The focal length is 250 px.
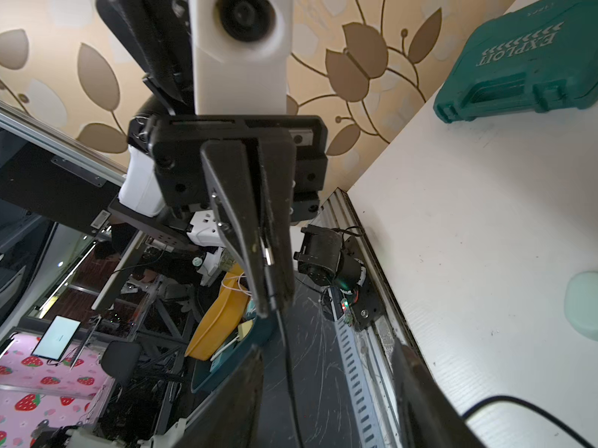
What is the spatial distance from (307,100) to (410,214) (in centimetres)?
37.4

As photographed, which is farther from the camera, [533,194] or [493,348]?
[533,194]

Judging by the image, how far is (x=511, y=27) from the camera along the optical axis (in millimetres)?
391

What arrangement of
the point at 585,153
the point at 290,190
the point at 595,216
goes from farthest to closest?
the point at 585,153 → the point at 595,216 → the point at 290,190

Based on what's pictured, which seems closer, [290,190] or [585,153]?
[290,190]

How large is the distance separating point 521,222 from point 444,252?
106 millimetres

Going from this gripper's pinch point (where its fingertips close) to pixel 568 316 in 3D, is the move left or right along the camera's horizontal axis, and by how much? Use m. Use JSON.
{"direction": "right", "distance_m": 0.258}

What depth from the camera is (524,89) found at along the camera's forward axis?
0.331m

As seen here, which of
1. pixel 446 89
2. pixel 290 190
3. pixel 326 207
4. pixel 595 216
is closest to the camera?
pixel 290 190

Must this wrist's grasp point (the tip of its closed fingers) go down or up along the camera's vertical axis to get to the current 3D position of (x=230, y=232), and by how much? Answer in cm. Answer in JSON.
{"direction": "up", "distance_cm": 4.5}

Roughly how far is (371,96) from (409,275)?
18.02 inches

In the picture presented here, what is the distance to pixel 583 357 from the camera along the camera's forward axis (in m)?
0.212

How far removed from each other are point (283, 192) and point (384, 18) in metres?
0.626

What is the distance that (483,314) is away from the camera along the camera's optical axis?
0.967 feet

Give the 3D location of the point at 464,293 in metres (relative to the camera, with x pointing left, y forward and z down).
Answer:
(-0.227, 0.324, 0.089)

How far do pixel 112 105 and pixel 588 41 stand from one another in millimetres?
850

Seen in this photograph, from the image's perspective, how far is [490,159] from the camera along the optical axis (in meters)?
0.372

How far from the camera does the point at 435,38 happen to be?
1.892 feet

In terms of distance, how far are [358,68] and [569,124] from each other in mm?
438

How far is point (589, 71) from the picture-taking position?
27.3 centimetres

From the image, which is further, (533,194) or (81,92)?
(81,92)

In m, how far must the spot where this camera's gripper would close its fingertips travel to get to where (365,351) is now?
0.366

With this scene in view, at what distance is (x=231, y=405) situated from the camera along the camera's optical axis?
0.243ft

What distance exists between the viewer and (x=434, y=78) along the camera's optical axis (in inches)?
24.64

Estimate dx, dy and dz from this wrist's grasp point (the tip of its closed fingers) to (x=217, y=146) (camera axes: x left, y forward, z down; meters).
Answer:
(0.054, 0.044, -0.088)

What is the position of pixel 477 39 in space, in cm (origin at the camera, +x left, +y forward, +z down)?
(-35.0, 45.1, -33.7)

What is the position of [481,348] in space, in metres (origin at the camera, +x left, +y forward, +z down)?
(-0.220, 0.282, 0.140)
